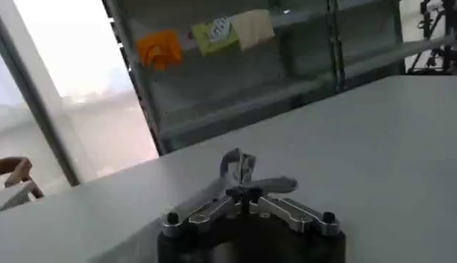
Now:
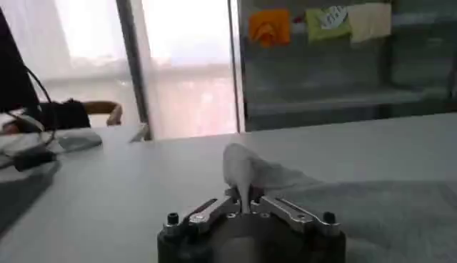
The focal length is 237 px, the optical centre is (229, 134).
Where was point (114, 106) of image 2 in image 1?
[18, 161]
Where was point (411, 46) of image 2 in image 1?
[299, 41]
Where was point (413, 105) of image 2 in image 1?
[315, 92]
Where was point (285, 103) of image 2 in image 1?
[197, 118]
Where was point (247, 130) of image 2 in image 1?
[162, 155]
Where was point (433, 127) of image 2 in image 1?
[296, 121]
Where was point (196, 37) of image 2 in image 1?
[100, 69]
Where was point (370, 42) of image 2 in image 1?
[269, 43]
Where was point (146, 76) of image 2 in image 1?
[55, 120]
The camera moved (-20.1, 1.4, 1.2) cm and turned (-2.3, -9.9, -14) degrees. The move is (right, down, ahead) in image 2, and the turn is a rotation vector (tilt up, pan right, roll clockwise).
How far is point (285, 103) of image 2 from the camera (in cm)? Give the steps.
In image 1: (197, 118)
Lens distortion: small
Corrected for the turn = (197, 118) rotated by (2.3, 9.9, 14) degrees = (244, 106)
Disparity in x = 244 - 285 = -41 px
Pixels from centre = 244 - 229 = 15 px
Depth = (focal length * move right - pixels from centre * move ahead) / disparity = (237 * (-20.1) - 15 * 1.2) / (-41) = (-4763.7 - 18) / (-41) = -4781.7 / (-41) = 116.6 cm
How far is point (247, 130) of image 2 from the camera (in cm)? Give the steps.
In image 1: (162, 155)
Lens distortion: small
Corrected for the turn = (162, 155) rotated by (2.3, 9.9, 14) degrees = (202, 134)
Disparity in x = 202 - 247 = -45 px
Pixels from centre = 202 - 229 = -27 px
Depth = (focal length * move right - pixels from centre * move ahead) / disparity = (237 * (-20.1) - (-27) * 1.2) / (-45) = (-4763.7 - (-32.4)) / (-45) = -4731.3 / (-45) = 105.1 cm
